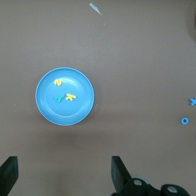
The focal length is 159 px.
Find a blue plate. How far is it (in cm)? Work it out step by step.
Location: (66, 114)
Edge pixels: (44, 75), (85, 117)
Size in the image = √((85 − 44)² + (117 − 75)²) = 59 px
True size ≈ 19.8 cm
Distance from the camera = focal length × true size ÷ size in the image = 159 × 19.8 ÷ 59 = 53.4 cm
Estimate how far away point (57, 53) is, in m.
0.541
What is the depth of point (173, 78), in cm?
54.1
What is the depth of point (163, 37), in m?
0.525
